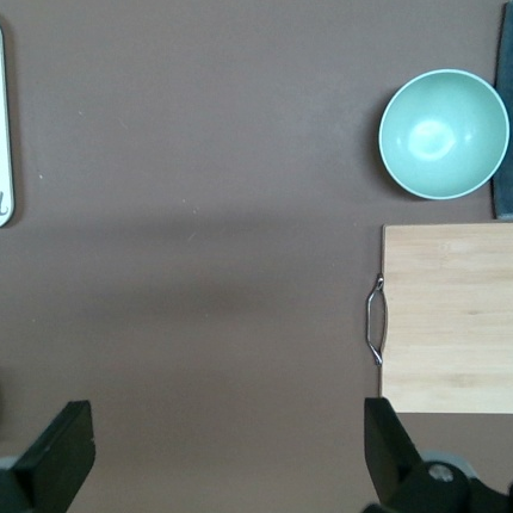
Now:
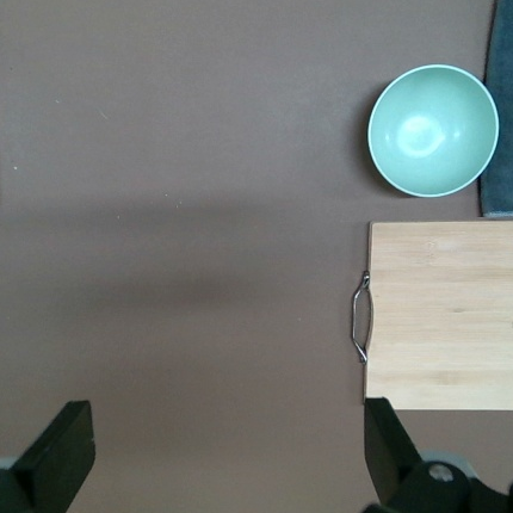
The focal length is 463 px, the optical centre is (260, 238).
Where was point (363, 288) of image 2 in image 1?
[377, 290]
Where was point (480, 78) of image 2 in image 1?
[490, 81]
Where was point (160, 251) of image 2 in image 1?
[178, 255]
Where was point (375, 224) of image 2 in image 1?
[388, 227]
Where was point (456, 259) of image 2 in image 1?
[470, 261]
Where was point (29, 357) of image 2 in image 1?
[53, 358]
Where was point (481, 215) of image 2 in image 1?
[494, 217]
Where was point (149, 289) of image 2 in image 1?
[168, 292]
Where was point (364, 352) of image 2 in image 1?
[379, 355]
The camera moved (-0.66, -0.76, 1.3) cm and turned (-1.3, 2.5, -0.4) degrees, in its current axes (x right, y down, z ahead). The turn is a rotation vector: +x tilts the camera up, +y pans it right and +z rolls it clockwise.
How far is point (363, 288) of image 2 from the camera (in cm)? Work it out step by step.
Match in image 1: (377, 290)
Lens distortion: small
Corrected for the turn = (377, 290) rotated by (1.3, -2.5, 0.4) degrees = (355, 280)
Disparity in x = 355 - 363 = -8 px, too small to triangulate
Depth ≈ 55.0 cm
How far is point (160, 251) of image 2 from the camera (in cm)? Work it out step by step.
Match in image 1: (178, 255)
Lens distortion: small
Corrected for the turn = (178, 255) rotated by (1.3, -2.5, 0.4) degrees = (157, 244)
Disparity in y = 244 - 251 = -7 px, too small to triangulate
Depth ≈ 55.5 cm
